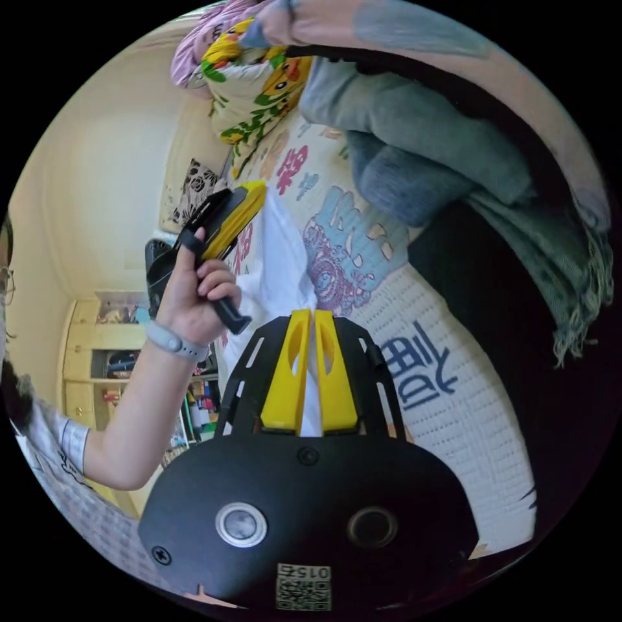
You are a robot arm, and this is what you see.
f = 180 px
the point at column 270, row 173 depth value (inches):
16
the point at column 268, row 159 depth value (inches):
18
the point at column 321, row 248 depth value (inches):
9
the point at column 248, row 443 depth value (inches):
2
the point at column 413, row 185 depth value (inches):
4
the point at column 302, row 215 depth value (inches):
11
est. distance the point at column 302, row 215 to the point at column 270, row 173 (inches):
11
